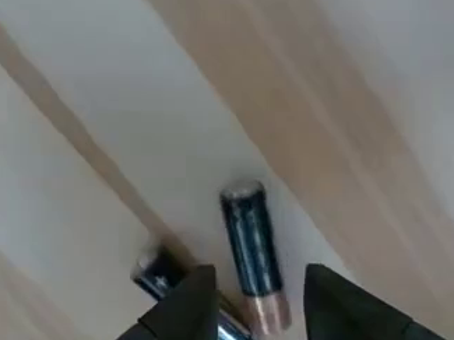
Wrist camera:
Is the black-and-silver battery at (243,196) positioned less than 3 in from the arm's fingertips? Yes
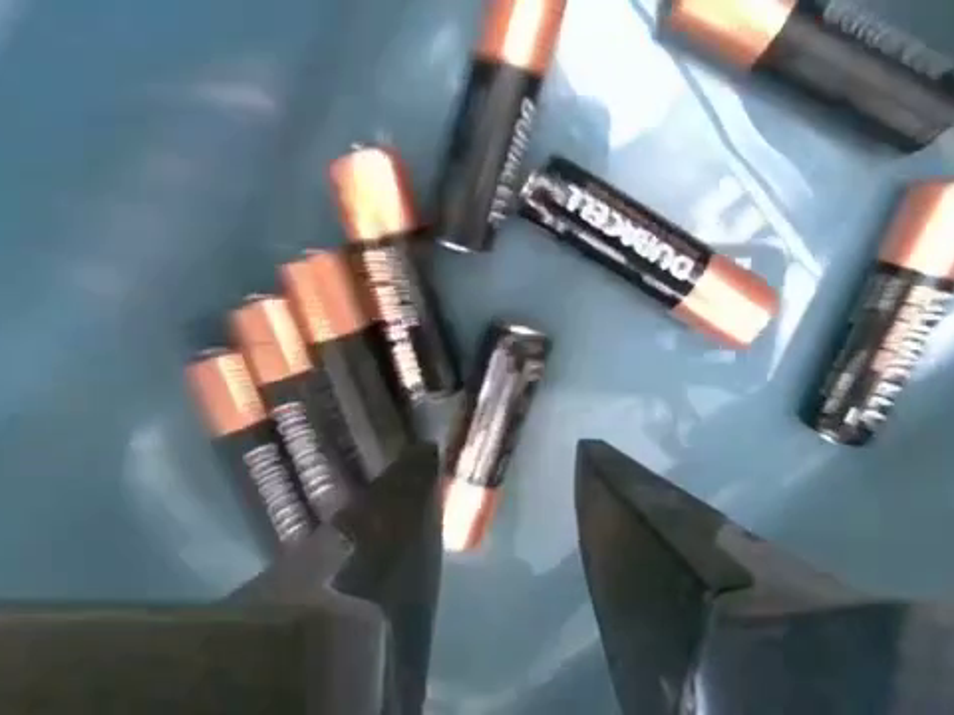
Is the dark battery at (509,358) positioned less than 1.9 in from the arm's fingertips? Yes
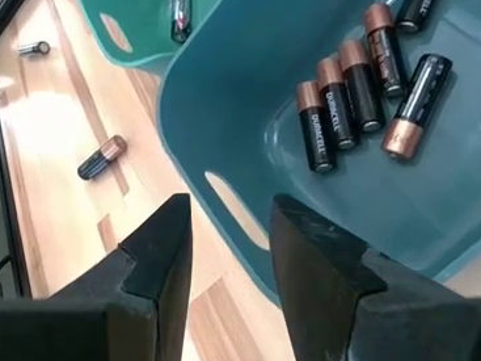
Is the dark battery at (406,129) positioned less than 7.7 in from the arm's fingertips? Yes
